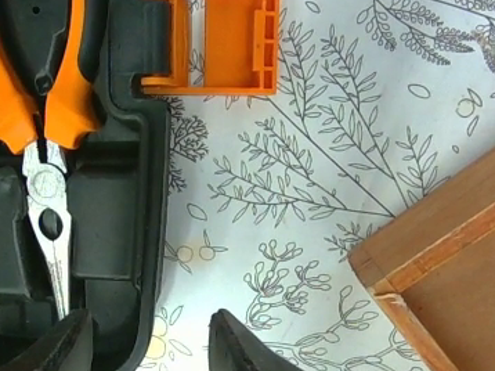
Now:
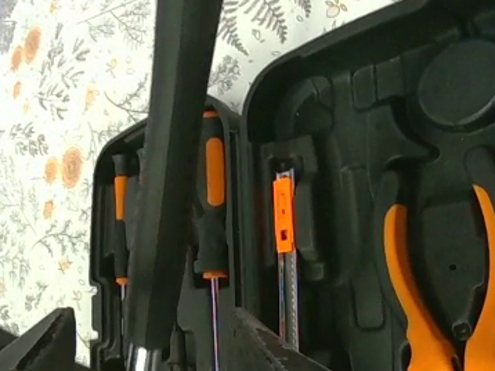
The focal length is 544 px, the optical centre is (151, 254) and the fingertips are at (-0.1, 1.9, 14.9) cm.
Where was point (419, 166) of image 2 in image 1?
out of view
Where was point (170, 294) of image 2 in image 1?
out of view
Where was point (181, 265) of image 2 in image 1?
out of view
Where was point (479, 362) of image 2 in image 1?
[59, 116]
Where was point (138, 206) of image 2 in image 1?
out of view
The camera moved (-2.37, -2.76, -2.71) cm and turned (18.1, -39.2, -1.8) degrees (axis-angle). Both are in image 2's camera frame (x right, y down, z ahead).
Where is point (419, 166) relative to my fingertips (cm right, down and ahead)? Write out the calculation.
In image 1: out of view, so can't triangulate
Estimated depth ≈ 23.4 cm
Right of the camera ≈ 11.7 cm
Down from the camera ≈ -3.8 cm
From the fingertips = (right, down, depth) - fingertips = (11.7, -3.8, 23.4) - (-0.1, 1.9, 14.9) = (11.8, -5.7, 8.5) cm
Would the fingertips close on that exact spot? no
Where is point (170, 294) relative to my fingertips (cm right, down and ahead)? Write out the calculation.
In image 1: out of view, so can't triangulate
Estimated depth ≈ 15.5 cm
Right of the camera = (x - centre x) × depth / focal length = (170 - 151) × 15.5 / 544 = 0.5 cm
Down from the camera = (y - centre y) × depth / focal length = (294 - 254) × 15.5 / 544 = 1.1 cm
From the fingertips = (right, down, depth) - fingertips = (0.5, 1.1, 15.5) - (-0.1, 1.9, 14.9) = (0.6, -0.8, 0.6) cm
Would the fingertips close on that exact spot? maybe
